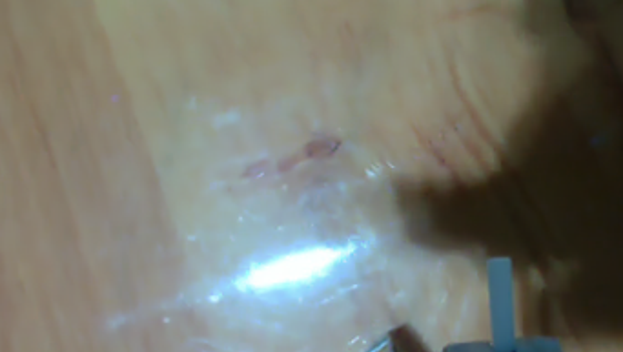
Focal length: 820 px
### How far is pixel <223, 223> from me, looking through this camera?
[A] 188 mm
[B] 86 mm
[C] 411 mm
[C]

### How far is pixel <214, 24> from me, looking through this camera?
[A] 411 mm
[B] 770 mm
[A]

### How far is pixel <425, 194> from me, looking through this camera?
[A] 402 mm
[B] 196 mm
[A]

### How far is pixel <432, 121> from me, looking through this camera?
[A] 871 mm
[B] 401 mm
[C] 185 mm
[B]

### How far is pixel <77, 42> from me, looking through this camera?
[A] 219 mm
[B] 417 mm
[B]

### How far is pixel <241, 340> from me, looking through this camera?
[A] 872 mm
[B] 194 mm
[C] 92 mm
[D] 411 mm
[D]

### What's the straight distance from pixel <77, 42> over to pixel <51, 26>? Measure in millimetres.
15 mm

